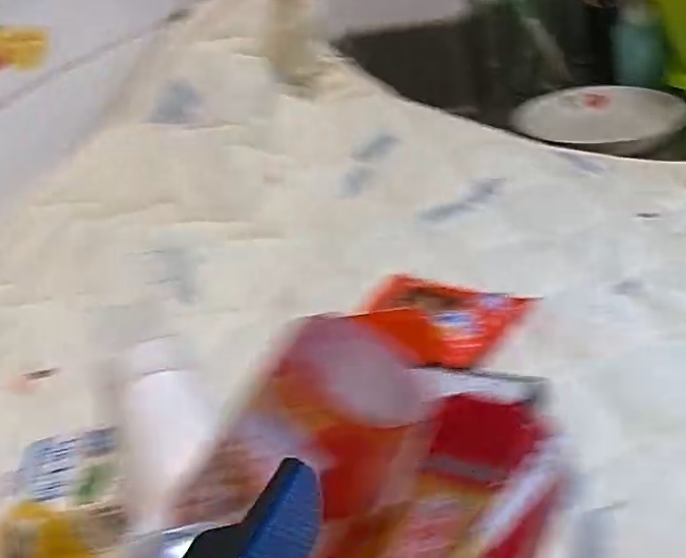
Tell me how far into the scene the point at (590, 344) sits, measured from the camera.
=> 35.4 centimetres, roughly.
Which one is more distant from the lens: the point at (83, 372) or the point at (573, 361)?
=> It's the point at (83, 372).
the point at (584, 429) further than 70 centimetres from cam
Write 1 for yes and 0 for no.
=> 0
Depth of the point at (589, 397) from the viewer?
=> About 31.9 centimetres from the camera.
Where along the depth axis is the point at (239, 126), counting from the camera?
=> About 52.8 centimetres.
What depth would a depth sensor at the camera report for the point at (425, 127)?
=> 59.8 centimetres from the camera.
